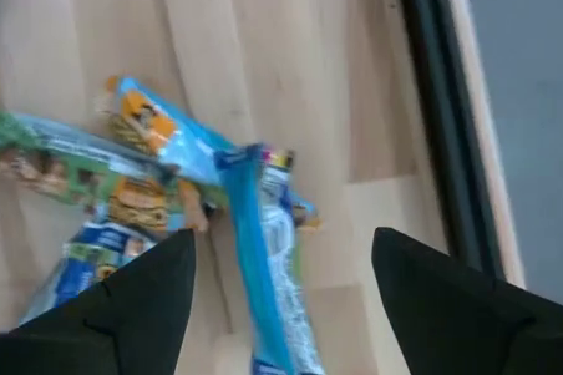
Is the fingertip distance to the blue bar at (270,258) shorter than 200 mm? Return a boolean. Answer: True
